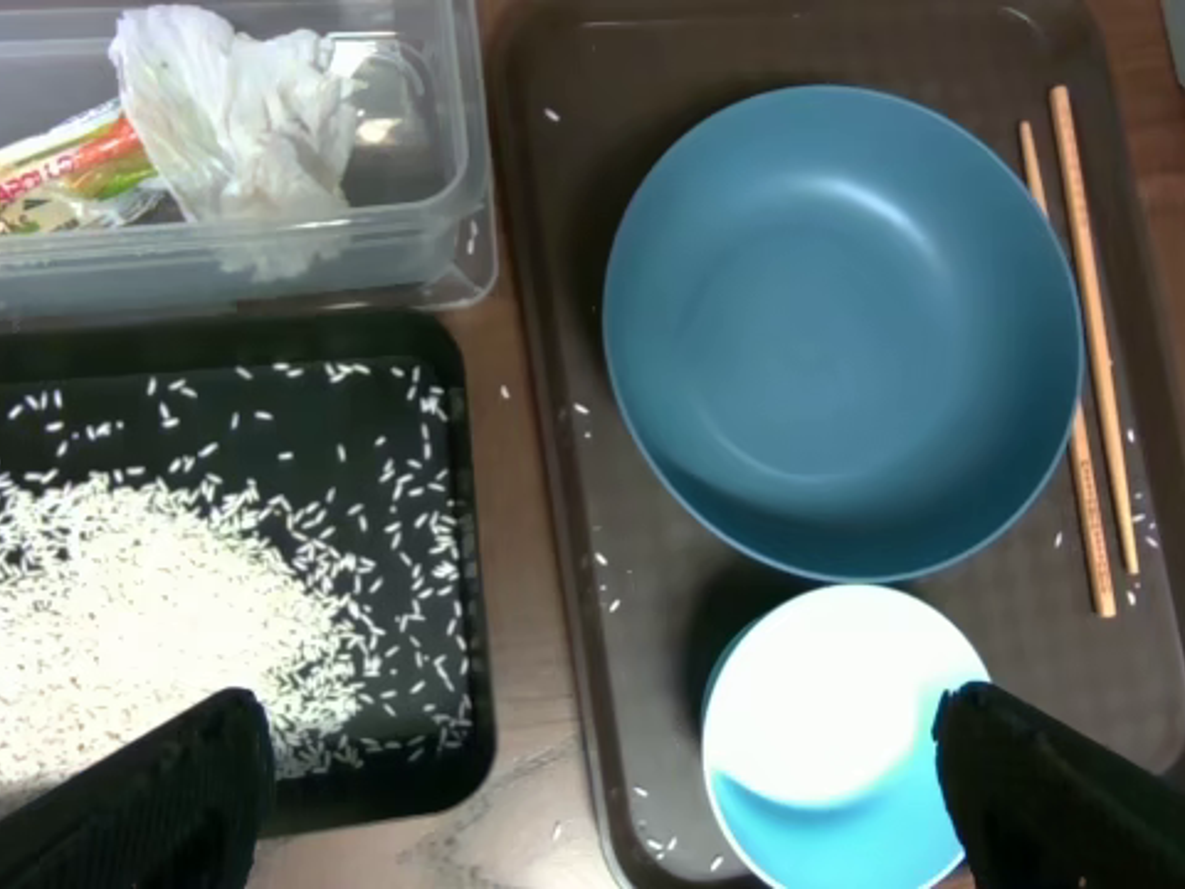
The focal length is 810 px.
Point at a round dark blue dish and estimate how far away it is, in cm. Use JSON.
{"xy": [843, 309], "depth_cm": 36.4}
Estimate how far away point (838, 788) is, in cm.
33.8
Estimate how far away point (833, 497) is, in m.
0.350
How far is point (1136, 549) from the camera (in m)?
0.374
